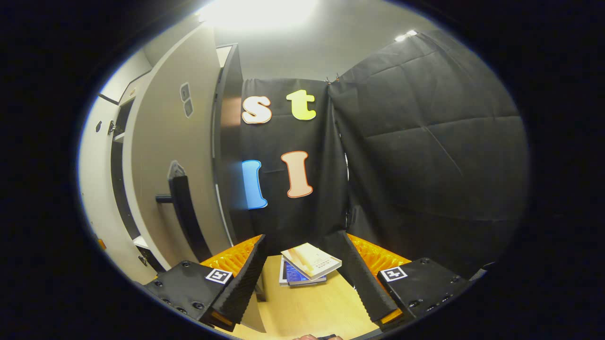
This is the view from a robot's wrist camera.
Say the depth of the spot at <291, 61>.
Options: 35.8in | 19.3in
35.8in
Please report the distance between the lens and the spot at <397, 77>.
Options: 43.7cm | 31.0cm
43.7cm
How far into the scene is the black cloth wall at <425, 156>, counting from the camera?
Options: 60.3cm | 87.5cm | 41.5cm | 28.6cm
41.5cm
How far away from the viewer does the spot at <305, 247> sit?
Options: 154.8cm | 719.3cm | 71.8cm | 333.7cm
71.8cm
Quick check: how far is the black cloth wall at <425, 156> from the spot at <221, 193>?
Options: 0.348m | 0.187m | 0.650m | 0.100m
0.650m
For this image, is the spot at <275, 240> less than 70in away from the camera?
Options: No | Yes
Yes
